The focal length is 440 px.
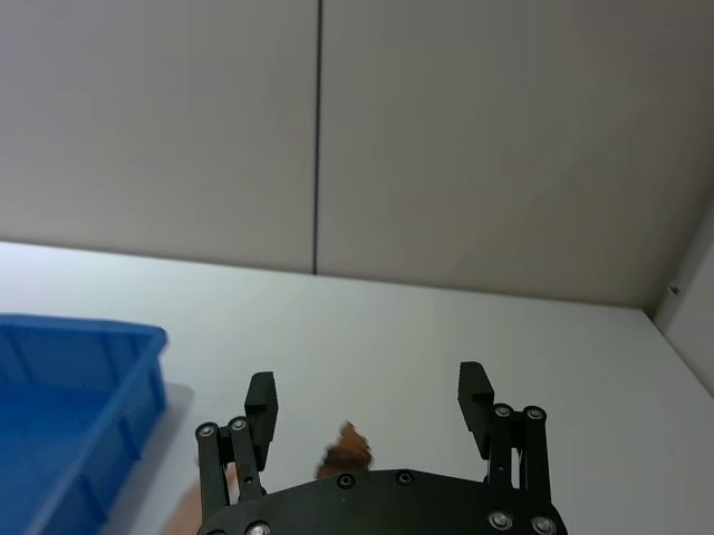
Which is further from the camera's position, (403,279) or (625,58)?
(403,279)

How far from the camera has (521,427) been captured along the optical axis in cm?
14.7

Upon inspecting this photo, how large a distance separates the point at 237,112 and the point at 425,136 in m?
0.210

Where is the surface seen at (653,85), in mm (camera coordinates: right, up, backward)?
(289, 178, -422)

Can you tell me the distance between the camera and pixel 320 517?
102mm

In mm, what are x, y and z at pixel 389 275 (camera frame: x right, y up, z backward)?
(45, -10, -569)

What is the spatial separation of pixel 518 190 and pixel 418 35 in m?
0.196

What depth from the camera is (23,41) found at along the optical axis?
47.7 centimetres

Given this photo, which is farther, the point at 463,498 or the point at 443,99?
the point at 443,99

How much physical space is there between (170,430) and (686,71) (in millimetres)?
566

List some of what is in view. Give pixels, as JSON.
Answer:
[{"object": "brown doll", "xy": [347, 448]}]

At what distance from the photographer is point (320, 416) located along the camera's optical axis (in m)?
0.376

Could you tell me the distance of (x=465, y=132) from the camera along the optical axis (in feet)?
1.535

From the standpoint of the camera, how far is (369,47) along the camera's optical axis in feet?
1.441

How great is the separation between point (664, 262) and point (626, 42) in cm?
25.4

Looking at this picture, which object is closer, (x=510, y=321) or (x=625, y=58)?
(x=625, y=58)

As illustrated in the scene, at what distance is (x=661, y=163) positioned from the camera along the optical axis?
45.7 cm

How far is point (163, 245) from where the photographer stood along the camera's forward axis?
1.916 feet
